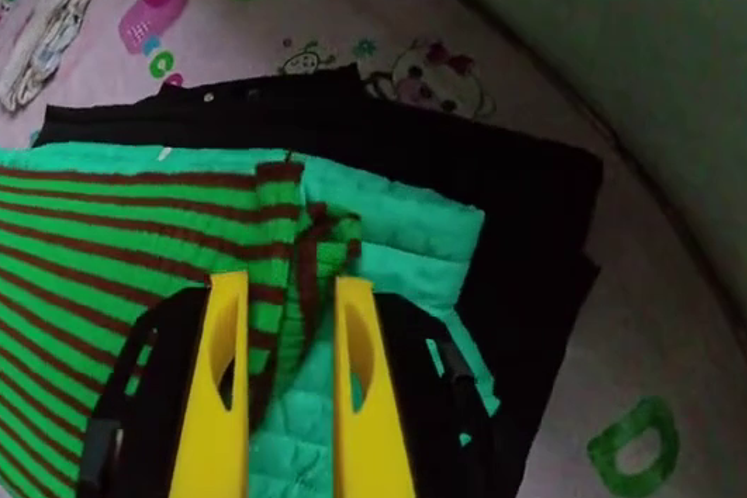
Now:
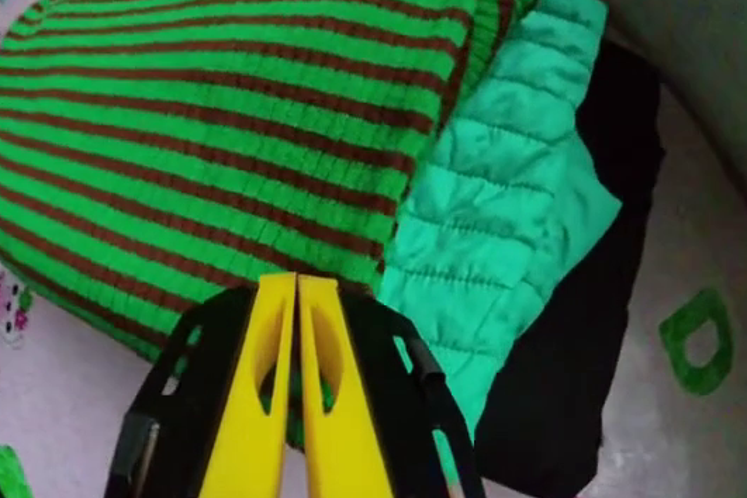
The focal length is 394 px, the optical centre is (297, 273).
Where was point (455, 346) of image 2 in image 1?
out of view
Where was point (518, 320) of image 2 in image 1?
out of view
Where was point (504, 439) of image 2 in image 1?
out of view
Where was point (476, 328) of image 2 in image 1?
out of view
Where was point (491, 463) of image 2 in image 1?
out of view
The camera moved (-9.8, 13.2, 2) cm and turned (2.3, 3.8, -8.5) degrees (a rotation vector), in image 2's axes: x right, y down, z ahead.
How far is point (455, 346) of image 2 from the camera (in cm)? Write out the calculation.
In image 1: out of view, so can't triangulate
Depth ≈ 15.3 cm
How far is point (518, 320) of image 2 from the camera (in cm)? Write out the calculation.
In image 1: out of view, so can't triangulate
Depth ≈ 17.5 cm
